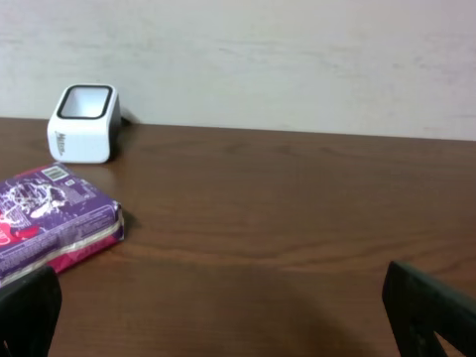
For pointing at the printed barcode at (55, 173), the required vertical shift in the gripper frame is down.
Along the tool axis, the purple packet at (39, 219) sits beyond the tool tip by 16.7 cm.
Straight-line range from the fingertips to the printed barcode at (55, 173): 31.5 cm.
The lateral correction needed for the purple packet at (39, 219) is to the left.
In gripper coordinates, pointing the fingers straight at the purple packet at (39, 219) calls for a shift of 15.7 cm to the left and 8.0 cm down.
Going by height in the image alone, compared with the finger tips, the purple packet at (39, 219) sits higher.
